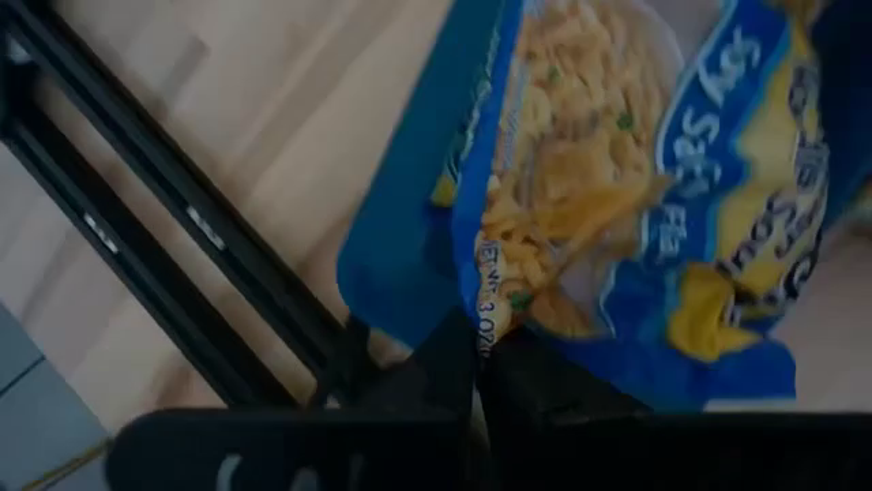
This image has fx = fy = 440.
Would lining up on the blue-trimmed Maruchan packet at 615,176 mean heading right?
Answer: Yes.
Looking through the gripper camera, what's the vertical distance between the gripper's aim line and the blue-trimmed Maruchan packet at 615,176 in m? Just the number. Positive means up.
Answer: 0.037
